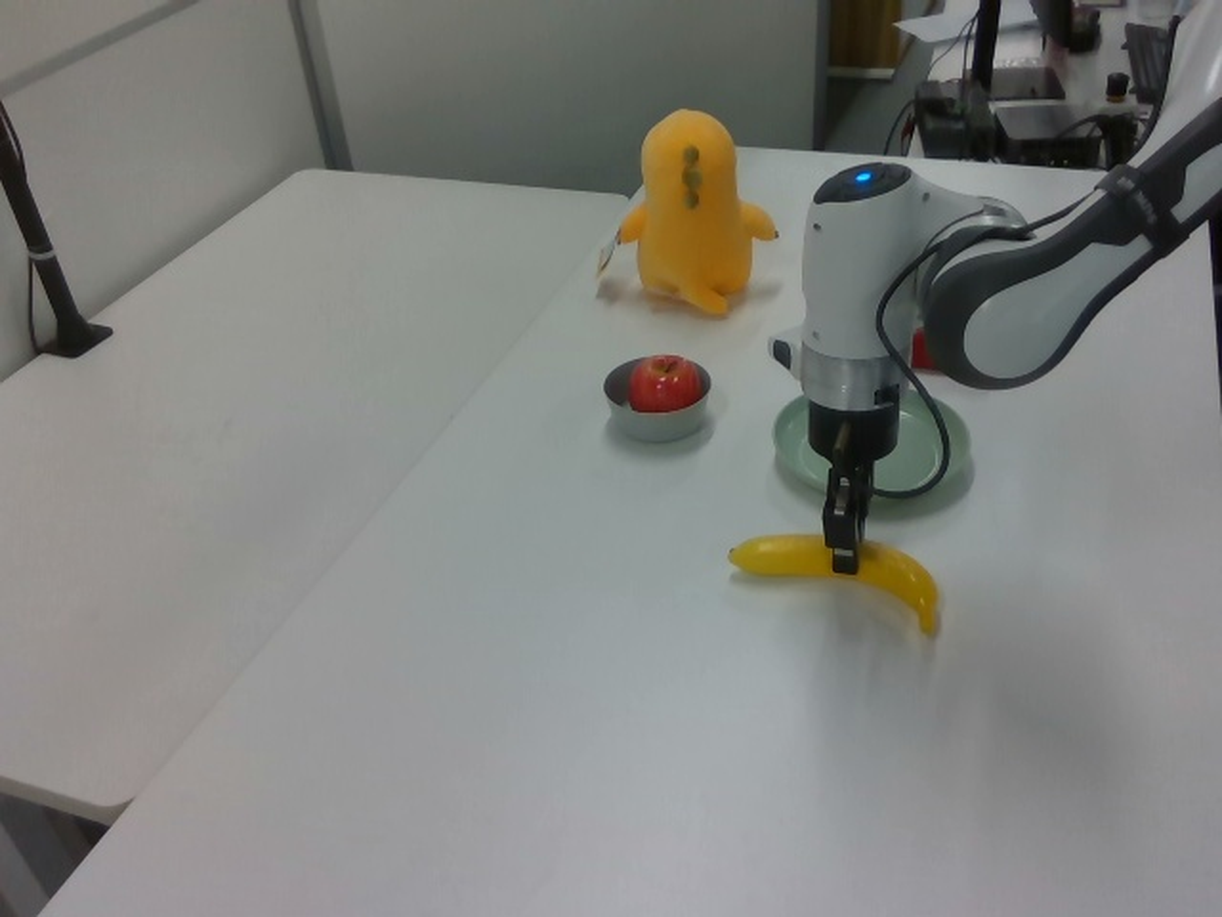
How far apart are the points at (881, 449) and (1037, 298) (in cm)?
21.2
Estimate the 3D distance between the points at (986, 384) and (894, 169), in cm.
17.6
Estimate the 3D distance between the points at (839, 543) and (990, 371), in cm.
24.3
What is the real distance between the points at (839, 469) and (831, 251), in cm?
19.3
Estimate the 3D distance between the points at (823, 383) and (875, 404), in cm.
4.4
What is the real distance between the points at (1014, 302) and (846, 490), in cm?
24.1
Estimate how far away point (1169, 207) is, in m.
0.757
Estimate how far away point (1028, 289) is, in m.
0.776
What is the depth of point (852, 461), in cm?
95.5
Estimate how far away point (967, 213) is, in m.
0.861
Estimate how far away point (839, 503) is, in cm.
96.2
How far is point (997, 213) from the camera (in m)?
0.866
